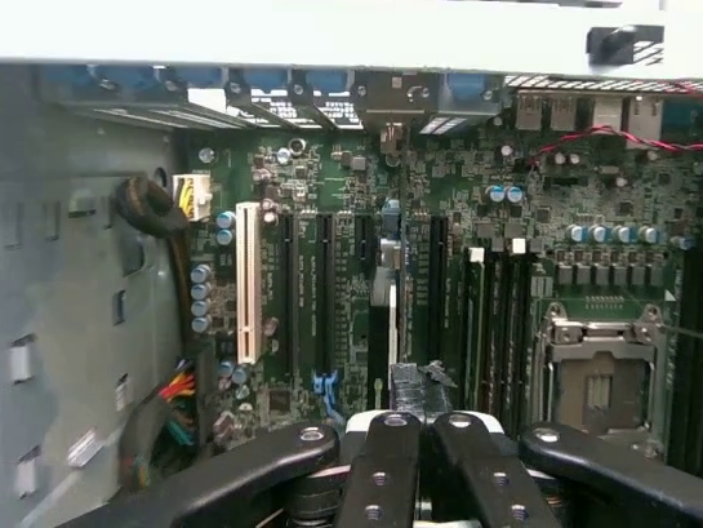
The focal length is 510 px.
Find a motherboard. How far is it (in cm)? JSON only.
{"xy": [508, 251], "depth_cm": 26.8}
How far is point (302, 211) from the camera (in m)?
0.277
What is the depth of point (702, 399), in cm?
29.2
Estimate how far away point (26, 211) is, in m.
0.160
